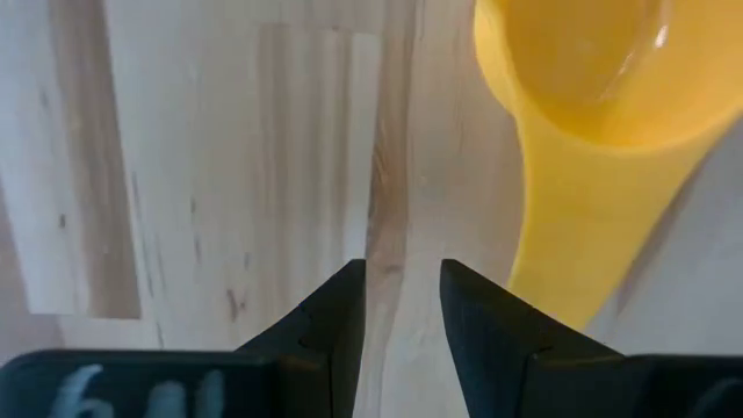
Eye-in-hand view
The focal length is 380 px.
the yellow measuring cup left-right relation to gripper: Right
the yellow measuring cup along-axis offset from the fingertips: 38 mm
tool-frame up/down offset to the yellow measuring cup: Up: 56 mm
